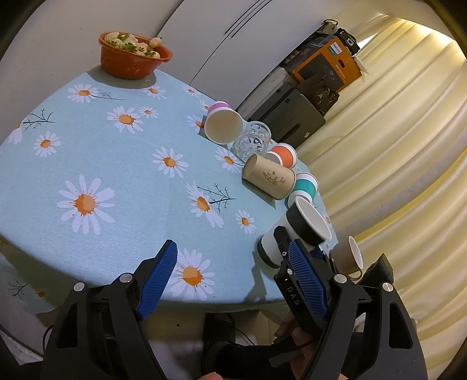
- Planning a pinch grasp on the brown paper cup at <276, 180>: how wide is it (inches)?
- about 2.2 inches
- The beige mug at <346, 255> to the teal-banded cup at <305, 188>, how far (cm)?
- about 20.1 centimeters
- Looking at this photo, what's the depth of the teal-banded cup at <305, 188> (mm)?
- about 386 millimeters
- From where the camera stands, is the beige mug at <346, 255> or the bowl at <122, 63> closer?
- the bowl
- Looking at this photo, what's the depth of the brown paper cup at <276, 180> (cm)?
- about 32.2 centimeters
